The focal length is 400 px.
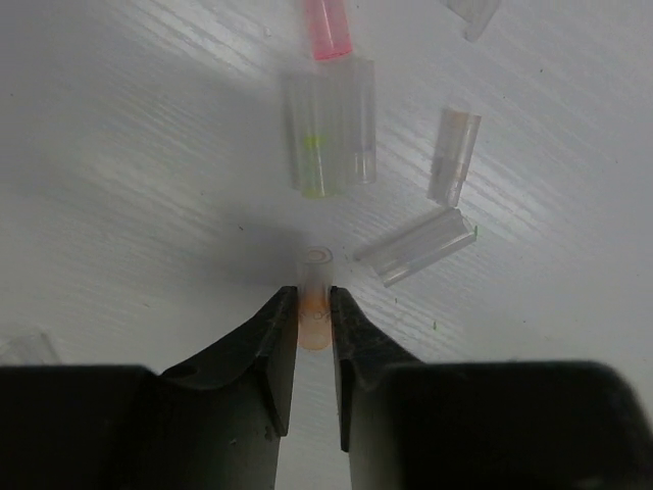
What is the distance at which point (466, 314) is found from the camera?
17.1 cm

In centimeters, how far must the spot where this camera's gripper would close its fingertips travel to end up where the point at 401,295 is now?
3.8

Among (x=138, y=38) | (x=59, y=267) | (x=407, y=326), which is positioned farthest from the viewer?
(x=407, y=326)

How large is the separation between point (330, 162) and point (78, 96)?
0.083m

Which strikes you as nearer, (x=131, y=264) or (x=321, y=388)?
(x=131, y=264)

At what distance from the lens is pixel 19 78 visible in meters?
0.121

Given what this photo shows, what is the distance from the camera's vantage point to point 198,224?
143 mm

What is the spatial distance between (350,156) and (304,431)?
12.5 centimetres

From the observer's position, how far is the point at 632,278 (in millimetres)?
175

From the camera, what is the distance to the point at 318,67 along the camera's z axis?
0.426 feet

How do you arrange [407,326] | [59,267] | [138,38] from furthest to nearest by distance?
1. [407,326]
2. [59,267]
3. [138,38]

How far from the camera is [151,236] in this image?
0.143m

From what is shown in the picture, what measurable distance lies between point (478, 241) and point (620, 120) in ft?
0.225

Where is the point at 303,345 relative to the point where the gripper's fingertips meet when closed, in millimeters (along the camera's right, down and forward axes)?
(-4, 21, 10)

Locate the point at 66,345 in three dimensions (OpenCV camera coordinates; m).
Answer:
(-0.102, 0.037, 0.154)

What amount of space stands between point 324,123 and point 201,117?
0.041 meters

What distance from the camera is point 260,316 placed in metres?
0.110

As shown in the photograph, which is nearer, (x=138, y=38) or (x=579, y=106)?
(x=138, y=38)

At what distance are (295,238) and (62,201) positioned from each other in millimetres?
81

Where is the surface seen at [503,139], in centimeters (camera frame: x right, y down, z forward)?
(6.4, -4.1, 14.6)

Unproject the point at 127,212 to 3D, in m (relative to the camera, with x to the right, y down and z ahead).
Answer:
(-0.071, -0.013, 0.139)

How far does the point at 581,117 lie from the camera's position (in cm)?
14.7

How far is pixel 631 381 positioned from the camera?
0.650 ft

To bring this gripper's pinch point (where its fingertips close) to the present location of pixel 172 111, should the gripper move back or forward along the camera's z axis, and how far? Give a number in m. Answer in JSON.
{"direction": "back", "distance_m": 0.020}

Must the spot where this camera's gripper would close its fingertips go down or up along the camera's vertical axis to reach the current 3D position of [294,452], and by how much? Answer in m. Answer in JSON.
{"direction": "down", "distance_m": 0.079}

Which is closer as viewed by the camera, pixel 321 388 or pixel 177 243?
pixel 177 243

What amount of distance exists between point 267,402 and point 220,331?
85 mm
